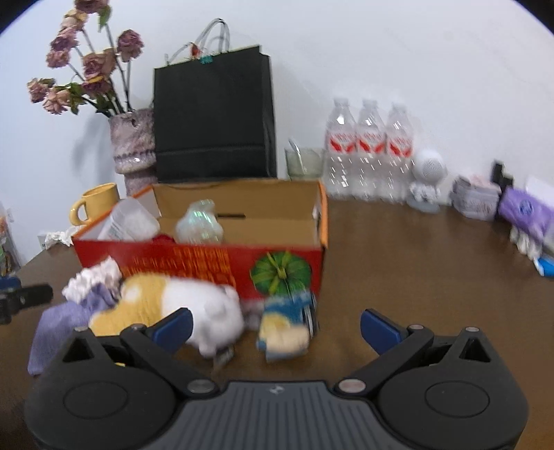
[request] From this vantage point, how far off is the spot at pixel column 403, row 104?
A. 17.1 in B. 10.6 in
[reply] A
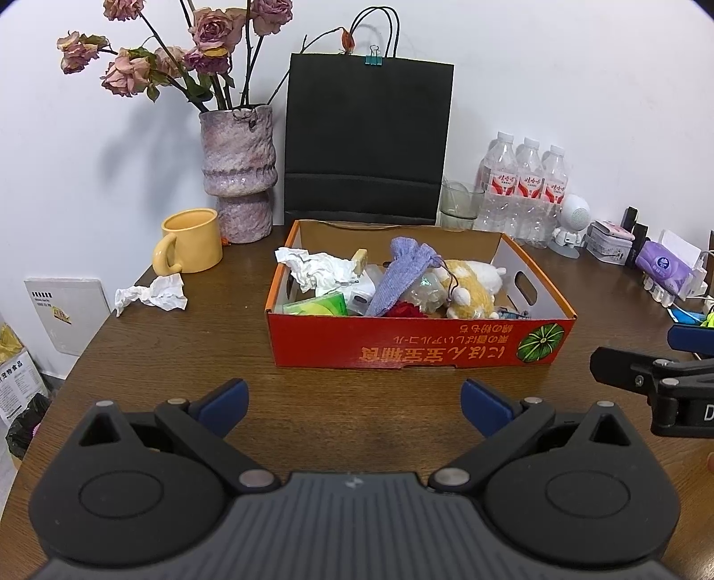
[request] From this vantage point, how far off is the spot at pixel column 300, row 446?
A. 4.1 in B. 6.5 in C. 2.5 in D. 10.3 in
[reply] D
